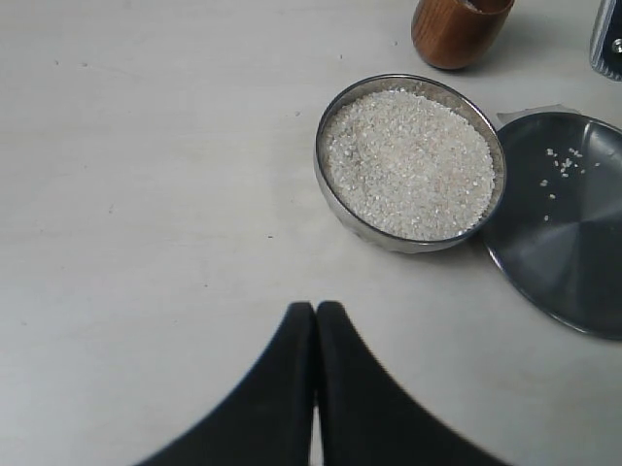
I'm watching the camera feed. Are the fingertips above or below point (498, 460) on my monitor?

Above

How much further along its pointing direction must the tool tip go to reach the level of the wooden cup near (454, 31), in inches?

About 13.0 in

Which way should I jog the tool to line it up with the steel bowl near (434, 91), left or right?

Right

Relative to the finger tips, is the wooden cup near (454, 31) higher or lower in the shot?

Higher

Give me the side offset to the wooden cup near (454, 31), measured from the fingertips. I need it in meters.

Right: 0.120 m

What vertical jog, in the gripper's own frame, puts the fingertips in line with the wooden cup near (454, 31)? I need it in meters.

Up: 0.072 m

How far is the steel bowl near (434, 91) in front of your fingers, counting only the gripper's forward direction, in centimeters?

About 27.8 cm

